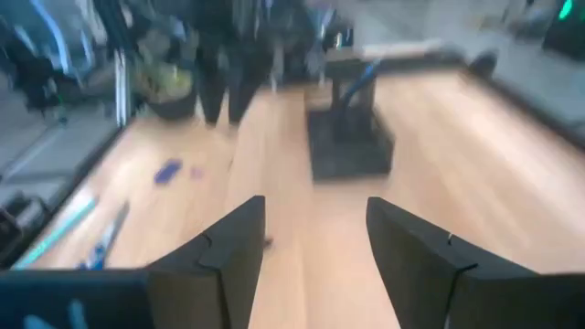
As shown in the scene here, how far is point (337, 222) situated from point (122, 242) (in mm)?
254

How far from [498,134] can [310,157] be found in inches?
11.28

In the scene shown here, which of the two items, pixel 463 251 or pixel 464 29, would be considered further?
pixel 464 29

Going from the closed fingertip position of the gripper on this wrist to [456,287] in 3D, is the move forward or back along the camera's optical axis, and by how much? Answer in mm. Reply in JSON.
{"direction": "back", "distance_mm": 50}

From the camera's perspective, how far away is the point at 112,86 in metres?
0.67

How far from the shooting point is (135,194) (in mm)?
418

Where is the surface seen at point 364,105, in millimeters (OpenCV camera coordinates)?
(112, -88, 454)

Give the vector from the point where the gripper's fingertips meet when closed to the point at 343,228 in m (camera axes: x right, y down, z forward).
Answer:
(0.048, 0.055, 0.222)

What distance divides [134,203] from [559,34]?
348.0cm

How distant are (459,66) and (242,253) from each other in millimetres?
728

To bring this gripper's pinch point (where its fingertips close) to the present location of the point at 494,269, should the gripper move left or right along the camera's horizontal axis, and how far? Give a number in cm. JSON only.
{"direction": "right", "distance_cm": 3.1}

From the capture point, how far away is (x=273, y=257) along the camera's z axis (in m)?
0.31

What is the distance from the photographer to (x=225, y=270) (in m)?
0.07

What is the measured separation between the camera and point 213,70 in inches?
12.88

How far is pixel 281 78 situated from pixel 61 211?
0.47 meters

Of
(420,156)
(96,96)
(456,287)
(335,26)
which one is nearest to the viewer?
(456,287)

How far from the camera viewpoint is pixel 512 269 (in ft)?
0.20

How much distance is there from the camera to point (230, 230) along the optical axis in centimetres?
7.9

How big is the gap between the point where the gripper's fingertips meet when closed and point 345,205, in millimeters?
259

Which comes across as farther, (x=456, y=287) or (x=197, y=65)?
(x=197, y=65)

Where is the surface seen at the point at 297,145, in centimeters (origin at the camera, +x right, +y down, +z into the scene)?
(1.0, -2.8, 47.4)

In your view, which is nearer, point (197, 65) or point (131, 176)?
point (197, 65)

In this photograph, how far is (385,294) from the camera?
0.27 meters

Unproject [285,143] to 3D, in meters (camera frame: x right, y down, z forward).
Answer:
(-0.009, -0.033, 0.485)

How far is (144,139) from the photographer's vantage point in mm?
542

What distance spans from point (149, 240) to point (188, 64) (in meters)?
0.21

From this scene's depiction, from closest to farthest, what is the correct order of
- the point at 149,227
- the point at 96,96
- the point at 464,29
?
1. the point at 149,227
2. the point at 96,96
3. the point at 464,29
